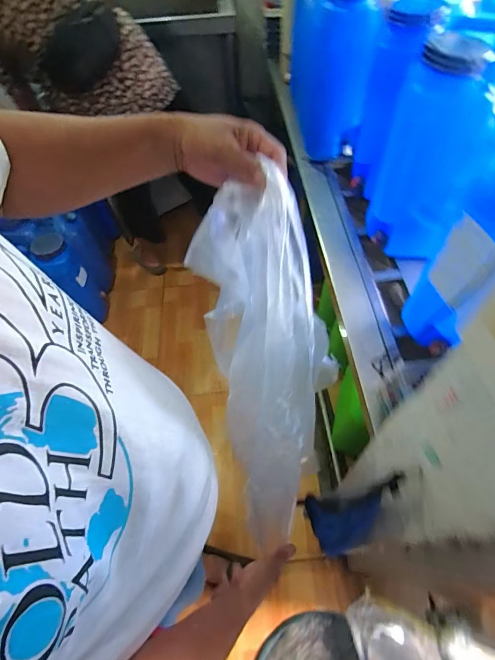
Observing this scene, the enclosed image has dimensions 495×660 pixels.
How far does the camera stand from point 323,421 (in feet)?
4.32

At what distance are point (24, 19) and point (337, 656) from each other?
1946 mm

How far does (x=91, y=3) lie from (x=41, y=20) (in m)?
0.14

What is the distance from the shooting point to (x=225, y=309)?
1.507ft

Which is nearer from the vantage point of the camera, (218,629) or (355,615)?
(218,629)

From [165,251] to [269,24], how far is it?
110.3 centimetres

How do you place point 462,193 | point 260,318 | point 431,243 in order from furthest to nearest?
1. point 431,243
2. point 462,193
3. point 260,318

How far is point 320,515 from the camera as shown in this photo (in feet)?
1.85

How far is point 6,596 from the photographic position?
0.16 meters

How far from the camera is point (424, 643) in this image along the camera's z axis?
1.552ft

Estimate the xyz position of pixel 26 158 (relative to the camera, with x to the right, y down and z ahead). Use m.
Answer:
(-0.216, -0.168, 0.358)

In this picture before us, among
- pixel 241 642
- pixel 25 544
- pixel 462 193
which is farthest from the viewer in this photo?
pixel 241 642

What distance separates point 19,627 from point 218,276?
30.2 centimetres

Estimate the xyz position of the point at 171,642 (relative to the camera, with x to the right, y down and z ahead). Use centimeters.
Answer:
(-7.7, 32.3, 35.0)

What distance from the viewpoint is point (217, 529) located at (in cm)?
108.3

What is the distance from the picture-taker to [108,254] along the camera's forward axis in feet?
6.58

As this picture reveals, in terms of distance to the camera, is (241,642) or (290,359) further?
(241,642)

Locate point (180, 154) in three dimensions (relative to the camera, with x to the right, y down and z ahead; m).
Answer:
(-0.069, -0.184, 0.374)

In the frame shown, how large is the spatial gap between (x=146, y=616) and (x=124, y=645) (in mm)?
23

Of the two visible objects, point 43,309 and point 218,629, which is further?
point 218,629

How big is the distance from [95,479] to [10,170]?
12.36 inches

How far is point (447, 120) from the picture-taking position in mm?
682

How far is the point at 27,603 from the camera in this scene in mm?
167
